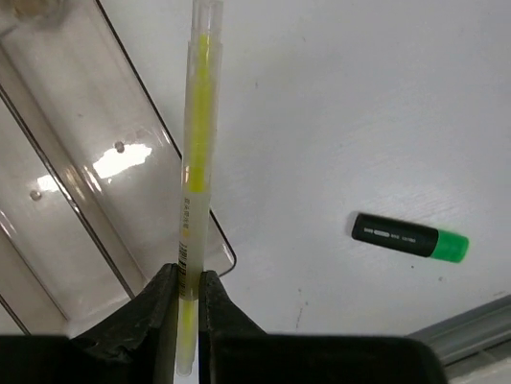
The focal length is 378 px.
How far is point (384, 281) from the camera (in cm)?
35.3
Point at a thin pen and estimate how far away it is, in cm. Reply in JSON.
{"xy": [198, 144], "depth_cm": 11.9}
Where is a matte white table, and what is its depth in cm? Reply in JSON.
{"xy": [357, 96], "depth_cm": 30.8}
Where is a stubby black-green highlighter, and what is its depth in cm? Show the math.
Location: (410, 238)
Opposite edges: (352, 224), (467, 251)
Size in pixels = √((467 − 352)² + (251 − 224)²) = 118 px
Actual size ≈ 10.9 cm
Distance = focal length × actual size / size in pixels = 378 × 10.9 / 118 = 34.9 cm
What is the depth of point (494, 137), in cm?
32.8
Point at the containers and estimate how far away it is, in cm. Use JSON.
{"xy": [81, 206], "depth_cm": 30.7}
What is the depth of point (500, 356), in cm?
38.5
